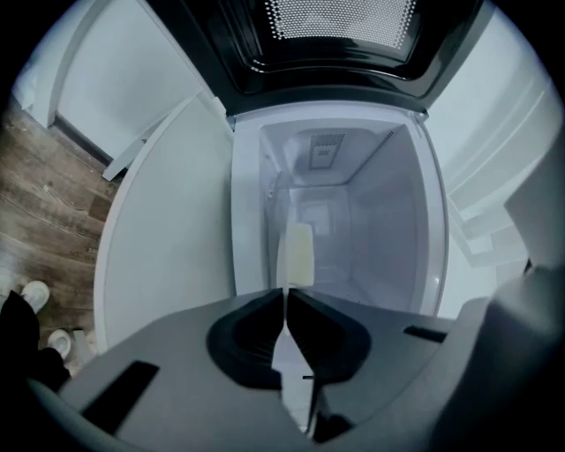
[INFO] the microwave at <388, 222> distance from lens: 17.5 cm.
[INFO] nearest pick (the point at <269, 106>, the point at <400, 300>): The point at <269, 106>.
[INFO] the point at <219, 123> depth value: 11.6 cm.
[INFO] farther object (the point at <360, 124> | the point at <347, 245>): The point at <347, 245>.
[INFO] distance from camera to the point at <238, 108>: 10.8 cm.
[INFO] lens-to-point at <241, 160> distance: 12.4 cm.
